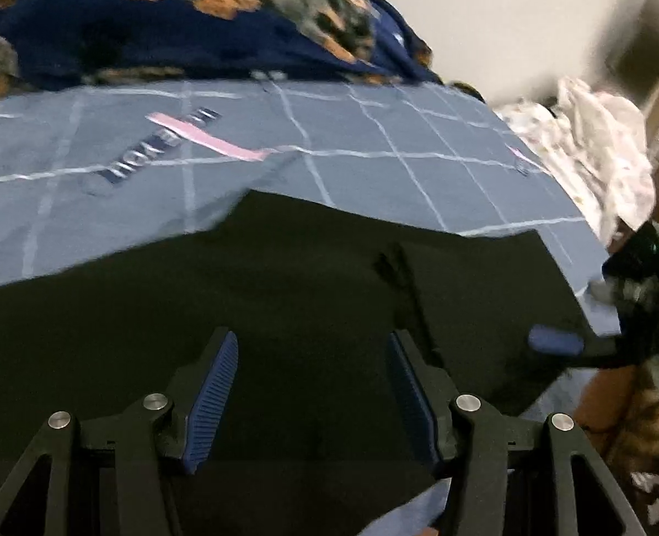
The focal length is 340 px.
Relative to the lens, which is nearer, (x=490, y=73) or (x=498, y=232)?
(x=498, y=232)

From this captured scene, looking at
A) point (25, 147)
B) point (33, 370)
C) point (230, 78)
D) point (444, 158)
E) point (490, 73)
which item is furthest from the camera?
point (490, 73)

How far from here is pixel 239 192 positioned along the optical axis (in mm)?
267

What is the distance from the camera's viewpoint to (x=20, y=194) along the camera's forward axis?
0.609ft

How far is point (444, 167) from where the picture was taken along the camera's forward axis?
417mm

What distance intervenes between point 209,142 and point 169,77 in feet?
0.442

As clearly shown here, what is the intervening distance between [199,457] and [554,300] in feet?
1.242

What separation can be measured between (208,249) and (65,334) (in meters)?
0.106

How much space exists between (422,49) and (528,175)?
14.06 inches

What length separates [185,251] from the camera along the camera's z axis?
202 mm

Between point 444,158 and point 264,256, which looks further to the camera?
point 444,158

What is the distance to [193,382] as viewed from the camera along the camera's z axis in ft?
0.270

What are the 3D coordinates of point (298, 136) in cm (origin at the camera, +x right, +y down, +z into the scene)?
(-3.2, -14.1, 34.4)

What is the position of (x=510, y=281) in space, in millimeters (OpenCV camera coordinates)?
(186, 16, 314)

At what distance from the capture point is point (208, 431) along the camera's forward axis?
0.078 metres

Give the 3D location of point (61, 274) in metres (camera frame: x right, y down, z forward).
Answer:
(-0.162, 0.006, 0.159)

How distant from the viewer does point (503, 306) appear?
11.36 inches

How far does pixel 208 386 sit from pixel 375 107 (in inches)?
18.12

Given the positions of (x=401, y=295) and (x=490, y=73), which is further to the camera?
(x=490, y=73)

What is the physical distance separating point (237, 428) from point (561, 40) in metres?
1.335

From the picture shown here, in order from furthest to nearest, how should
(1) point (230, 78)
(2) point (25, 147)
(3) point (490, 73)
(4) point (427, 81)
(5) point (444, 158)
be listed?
(3) point (490, 73), (4) point (427, 81), (5) point (444, 158), (1) point (230, 78), (2) point (25, 147)

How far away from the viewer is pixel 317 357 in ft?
0.645

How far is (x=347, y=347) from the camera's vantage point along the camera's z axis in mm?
208
